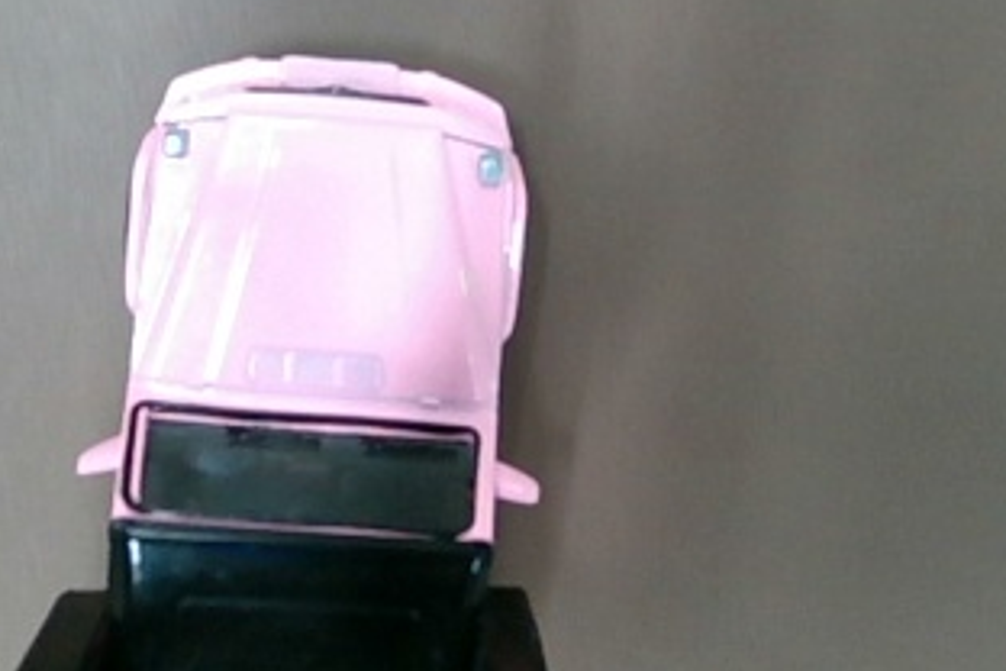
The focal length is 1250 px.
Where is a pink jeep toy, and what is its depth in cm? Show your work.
Position in the image: (327, 208)
Edge pixels: (305, 527), (333, 60)
Apparent size = √((333 - 305)² + (527 - 60)²) = 468 px
Physical size ≈ 5.7 cm
Depth = focal length · physical size / apparent size = 1250 · 5.7 / 468 = 15.2 cm
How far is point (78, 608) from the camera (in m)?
0.153
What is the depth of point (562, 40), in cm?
17.9
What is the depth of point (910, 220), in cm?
18.2
